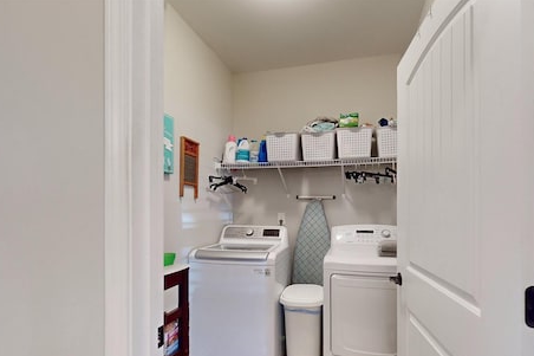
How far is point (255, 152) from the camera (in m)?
2.622
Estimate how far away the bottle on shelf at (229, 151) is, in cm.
255.9
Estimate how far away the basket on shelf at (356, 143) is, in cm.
223.0
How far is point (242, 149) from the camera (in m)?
2.527
